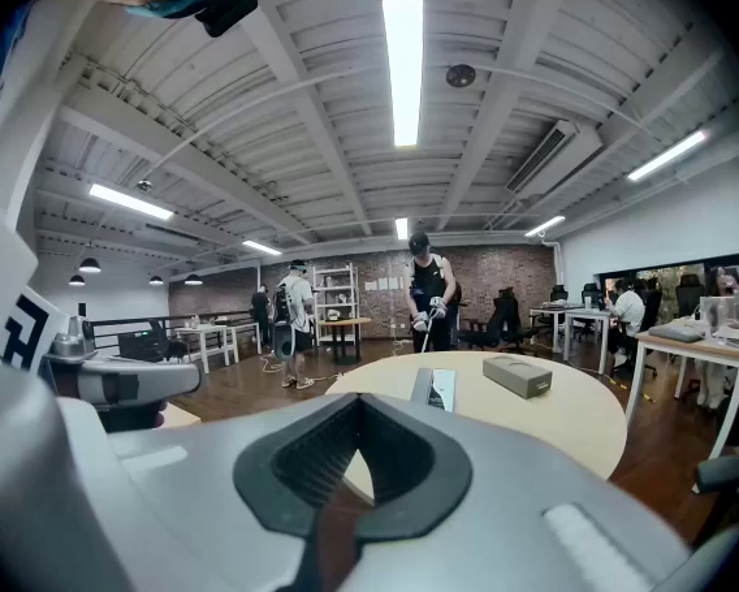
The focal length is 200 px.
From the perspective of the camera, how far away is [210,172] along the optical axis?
174.8cm

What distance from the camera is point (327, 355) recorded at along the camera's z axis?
3717mm

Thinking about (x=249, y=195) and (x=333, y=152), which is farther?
(x=249, y=195)

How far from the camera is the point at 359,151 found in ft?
7.075

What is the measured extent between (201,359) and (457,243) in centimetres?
658.0

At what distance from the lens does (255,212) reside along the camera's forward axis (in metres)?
2.811

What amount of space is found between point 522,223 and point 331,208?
15.451 feet

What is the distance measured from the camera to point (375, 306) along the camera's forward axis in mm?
5127

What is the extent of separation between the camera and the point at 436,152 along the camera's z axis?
2202 millimetres

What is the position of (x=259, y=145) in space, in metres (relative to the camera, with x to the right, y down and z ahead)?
(-1.274, -1.783, 1.771)

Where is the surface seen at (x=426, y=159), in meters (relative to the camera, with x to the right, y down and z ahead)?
(0.792, -1.879, 2.343)

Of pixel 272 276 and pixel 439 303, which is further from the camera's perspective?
pixel 272 276

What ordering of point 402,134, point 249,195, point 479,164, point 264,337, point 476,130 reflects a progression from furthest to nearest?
1. point 264,337
2. point 249,195
3. point 479,164
4. point 476,130
5. point 402,134

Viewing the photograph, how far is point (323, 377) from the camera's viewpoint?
8.558 feet

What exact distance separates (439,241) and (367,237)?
6.058 feet

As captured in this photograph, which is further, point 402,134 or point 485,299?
point 485,299

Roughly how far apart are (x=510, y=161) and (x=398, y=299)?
377.3 centimetres

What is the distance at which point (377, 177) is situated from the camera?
2780mm

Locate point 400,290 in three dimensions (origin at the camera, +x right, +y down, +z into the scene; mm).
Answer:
(799, -137, 5075)

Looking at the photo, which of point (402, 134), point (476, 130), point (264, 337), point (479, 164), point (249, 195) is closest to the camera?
point (402, 134)

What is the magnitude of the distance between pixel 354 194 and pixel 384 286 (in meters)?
2.754

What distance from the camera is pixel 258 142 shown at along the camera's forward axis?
1.719 metres

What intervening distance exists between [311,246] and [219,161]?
10.545ft
